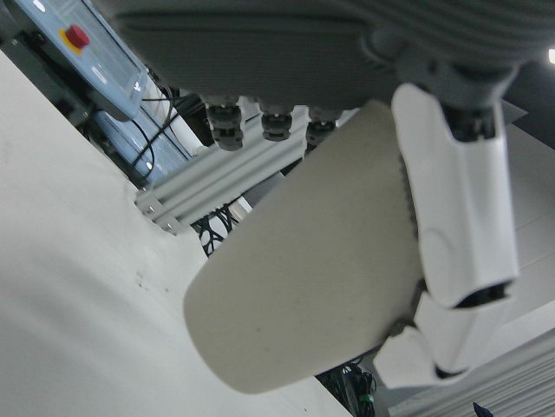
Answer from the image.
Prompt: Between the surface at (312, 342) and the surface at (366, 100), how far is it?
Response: 7.1 centimetres

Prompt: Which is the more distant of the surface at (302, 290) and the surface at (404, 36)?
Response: the surface at (302, 290)

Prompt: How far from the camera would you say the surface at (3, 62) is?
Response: 39.4 centimetres

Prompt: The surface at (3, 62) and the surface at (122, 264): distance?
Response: 23.1 centimetres

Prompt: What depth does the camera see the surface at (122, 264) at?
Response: 39.6 centimetres

